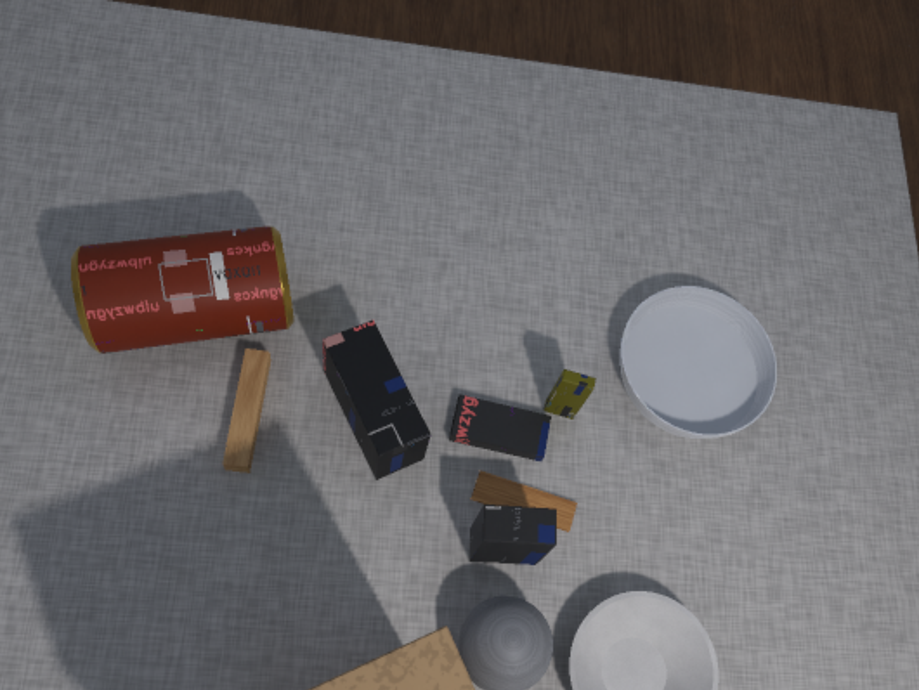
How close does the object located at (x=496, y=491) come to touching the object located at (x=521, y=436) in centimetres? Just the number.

1.6

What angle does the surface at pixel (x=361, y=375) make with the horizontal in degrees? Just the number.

0

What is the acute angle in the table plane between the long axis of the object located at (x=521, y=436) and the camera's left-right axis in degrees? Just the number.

12

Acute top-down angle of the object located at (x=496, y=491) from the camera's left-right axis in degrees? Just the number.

18

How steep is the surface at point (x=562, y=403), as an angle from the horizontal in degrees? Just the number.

90

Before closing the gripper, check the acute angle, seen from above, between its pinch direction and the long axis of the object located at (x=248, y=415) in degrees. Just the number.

85

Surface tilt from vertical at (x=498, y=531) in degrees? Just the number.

88

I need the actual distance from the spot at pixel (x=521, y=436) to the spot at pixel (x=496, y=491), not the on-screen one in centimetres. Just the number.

4.0

